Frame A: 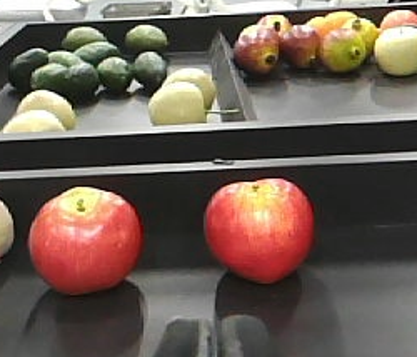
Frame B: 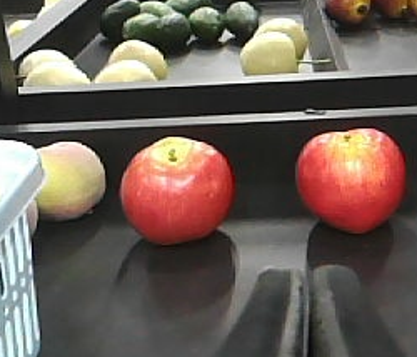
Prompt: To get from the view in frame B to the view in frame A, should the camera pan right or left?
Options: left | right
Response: right

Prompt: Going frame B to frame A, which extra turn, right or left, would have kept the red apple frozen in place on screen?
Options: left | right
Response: left

